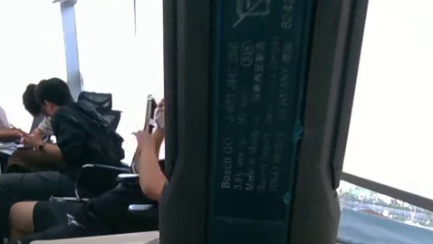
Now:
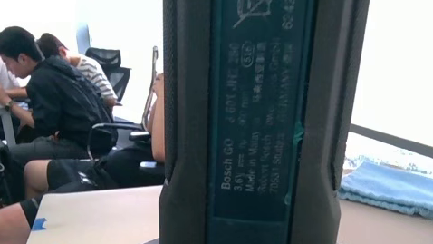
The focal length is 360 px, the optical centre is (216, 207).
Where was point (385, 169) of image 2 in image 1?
[364, 215]
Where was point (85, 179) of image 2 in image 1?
[73, 220]
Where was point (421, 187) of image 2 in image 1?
[397, 233]
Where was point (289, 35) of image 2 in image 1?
on the gripper
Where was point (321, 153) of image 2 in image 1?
on the gripper
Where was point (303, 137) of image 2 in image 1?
on the gripper
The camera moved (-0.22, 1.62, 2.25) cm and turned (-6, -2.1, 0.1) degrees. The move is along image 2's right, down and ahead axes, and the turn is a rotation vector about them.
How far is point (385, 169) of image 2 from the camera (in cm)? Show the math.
Same point in image 1: (364, 215)
Lens distortion: small
Corrected for the turn = (364, 215) rotated by (6, 2.1, -0.1) degrees = (380, 177)
Shift in y = 177 - 169 = 8 px, too small to triangulate
Depth ~ 77.4 cm
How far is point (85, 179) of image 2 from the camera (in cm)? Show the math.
Same point in image 1: (73, 220)
Lens distortion: small
Corrected for the turn = (73, 220) rotated by (6, 2.1, -0.1) degrees = (88, 183)
Shift in y = 183 - 179 = 4 px, too small to triangulate
Depth ~ 147.2 cm
